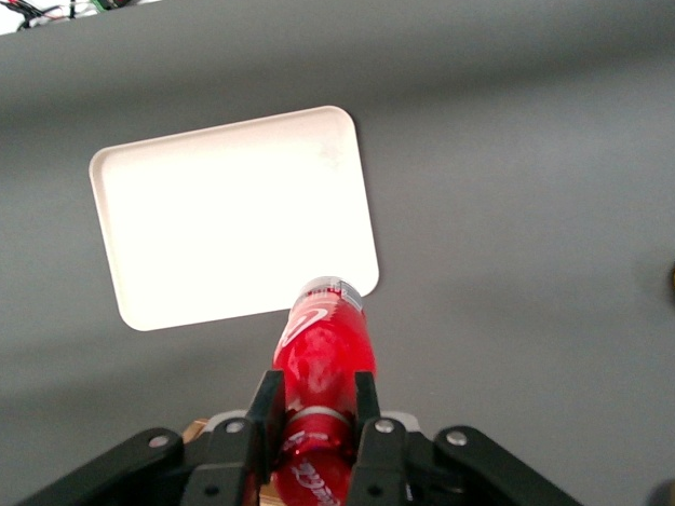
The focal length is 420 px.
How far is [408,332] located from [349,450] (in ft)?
1.575

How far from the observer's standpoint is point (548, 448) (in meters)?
0.604

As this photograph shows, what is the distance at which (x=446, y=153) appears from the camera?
1.856ft

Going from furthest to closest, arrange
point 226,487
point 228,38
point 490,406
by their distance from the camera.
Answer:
point 490,406
point 228,38
point 226,487

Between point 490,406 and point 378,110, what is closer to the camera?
point 378,110

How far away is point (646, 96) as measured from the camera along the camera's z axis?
548 millimetres

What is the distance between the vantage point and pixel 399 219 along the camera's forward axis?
578 mm

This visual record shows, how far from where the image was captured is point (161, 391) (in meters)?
0.617

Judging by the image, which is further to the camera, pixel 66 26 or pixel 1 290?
pixel 1 290

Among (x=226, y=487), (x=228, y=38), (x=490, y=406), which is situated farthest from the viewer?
(x=490, y=406)

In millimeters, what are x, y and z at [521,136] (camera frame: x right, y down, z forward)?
(249, -158, 560)

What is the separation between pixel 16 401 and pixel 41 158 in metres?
0.368

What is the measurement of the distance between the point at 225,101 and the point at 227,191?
0.122 m

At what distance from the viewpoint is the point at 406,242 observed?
1.905ft

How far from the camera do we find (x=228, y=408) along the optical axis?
616mm

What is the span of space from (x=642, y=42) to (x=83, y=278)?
2.742 ft

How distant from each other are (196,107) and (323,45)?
0.193 metres

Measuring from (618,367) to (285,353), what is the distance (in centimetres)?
59.9

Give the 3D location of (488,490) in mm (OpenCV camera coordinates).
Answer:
(32, 50, 87)

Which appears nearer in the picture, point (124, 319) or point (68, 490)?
point (68, 490)

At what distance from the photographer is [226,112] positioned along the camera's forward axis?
1.874ft

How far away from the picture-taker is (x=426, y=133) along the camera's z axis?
0.564 m

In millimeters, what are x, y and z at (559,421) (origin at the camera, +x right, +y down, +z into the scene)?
(323, 245, 599)
